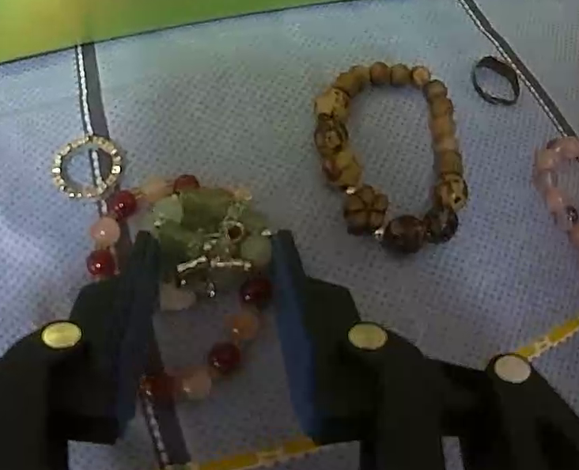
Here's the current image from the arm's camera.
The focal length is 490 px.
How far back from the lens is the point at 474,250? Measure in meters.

Around 0.144 meters.

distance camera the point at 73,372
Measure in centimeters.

Around 7.3 centimeters.

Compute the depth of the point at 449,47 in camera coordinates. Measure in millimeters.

Around 181 millimeters.

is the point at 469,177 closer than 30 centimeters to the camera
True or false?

True.

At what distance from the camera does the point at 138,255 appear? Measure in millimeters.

Around 108 millimeters.

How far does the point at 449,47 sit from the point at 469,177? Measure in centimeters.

Around 6.2 centimeters.

